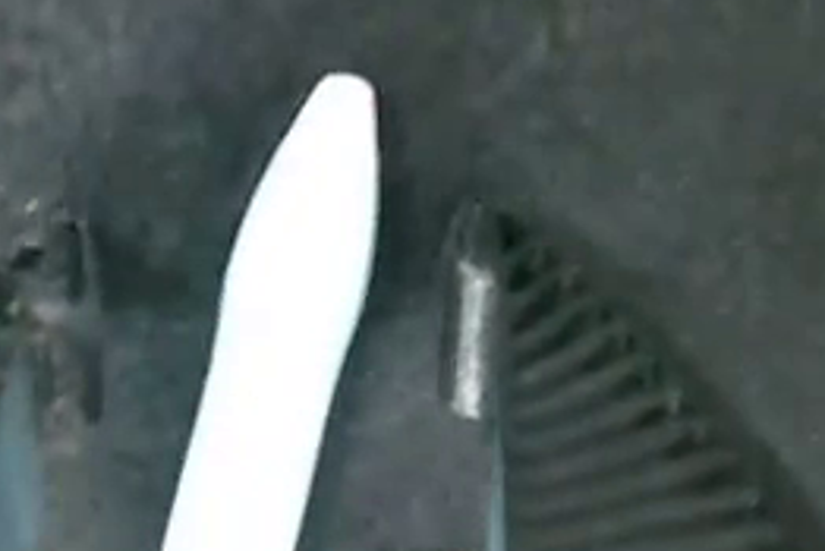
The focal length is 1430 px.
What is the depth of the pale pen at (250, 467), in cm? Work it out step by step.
Physical size ≈ 1.1 cm
Edges: (188, 453), (311, 481)
Apparent size = √((311 - 188)² + (481 - 453)²) = 126 px
Distance = focal length · physical size / apparent size = 1430 · 1.1 / 126 = 12.5 cm
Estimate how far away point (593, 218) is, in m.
0.12
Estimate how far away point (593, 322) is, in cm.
10.9
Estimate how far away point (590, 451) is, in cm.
9.8
